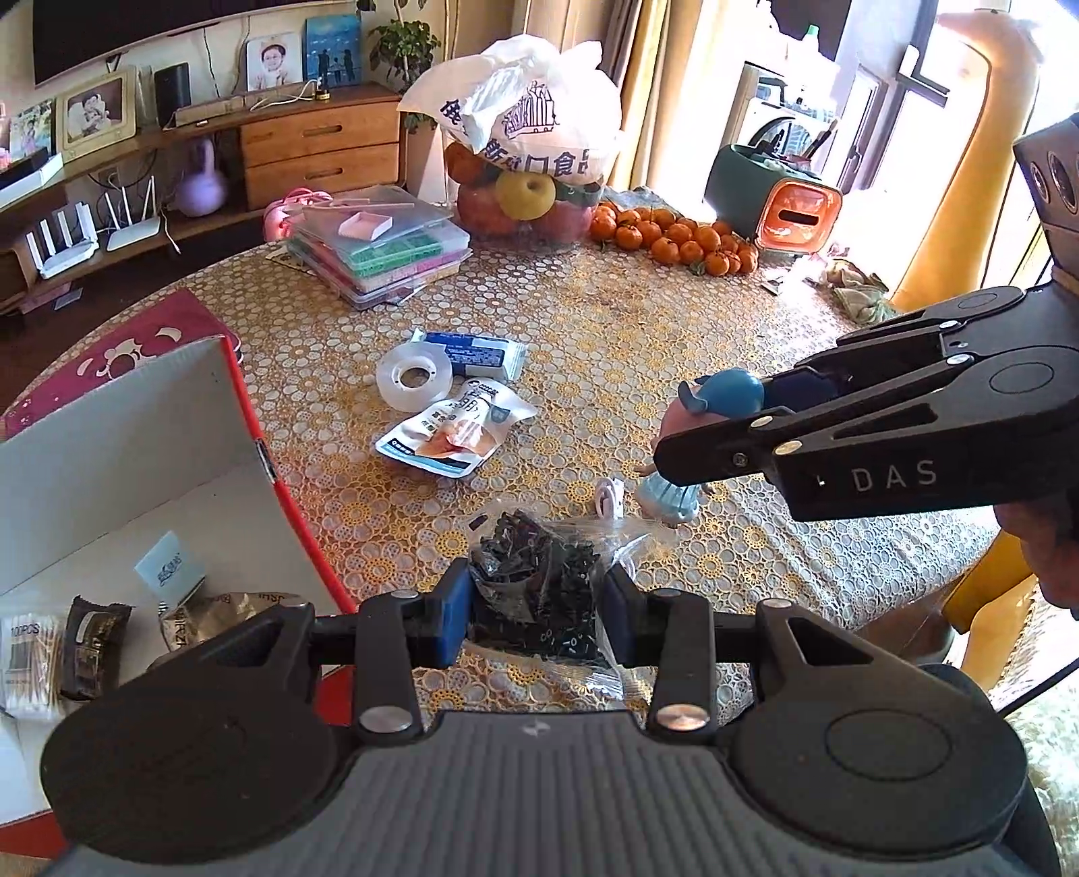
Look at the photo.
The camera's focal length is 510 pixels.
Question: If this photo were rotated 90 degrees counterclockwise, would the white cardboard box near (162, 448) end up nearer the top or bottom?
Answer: bottom

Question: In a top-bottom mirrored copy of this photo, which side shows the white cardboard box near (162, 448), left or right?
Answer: left

